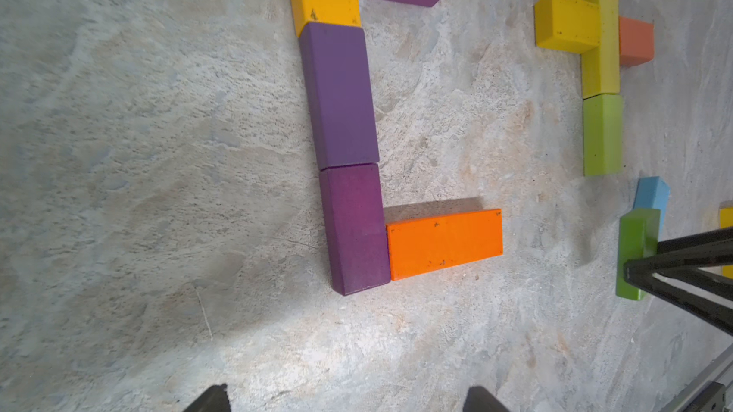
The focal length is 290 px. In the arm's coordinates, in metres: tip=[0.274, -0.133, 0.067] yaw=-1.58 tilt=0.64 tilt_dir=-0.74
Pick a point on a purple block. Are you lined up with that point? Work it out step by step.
Purple block: pixel (356, 229)
Going straight down, the gripper lands at: (300, 339)
Error right in the picture ≈ 0.024 m
Error up in the picture ≈ 0.050 m
Picture right, in the arm's axes = (cos(yaw), sin(yaw)) = (cos(-1.58), sin(-1.58)) = (-0.009, -1.000)
Picture up, in the arm's axes = (-sin(yaw), cos(yaw)) = (1.000, -0.009)
Move = error right * picture right + error up * picture up = 0.024 * (-0.009, -1.000) + 0.050 * (1.000, -0.009) = (0.050, -0.024) m
New position = tip + move = (0.274, -0.133) + (0.050, -0.024) = (0.324, -0.157) m
Distance to move = sqrt(0.050^2 + (-0.024)^2) = 0.055 m
Lined up (within 0.02 m)? 0.055 >= 0.02, so no
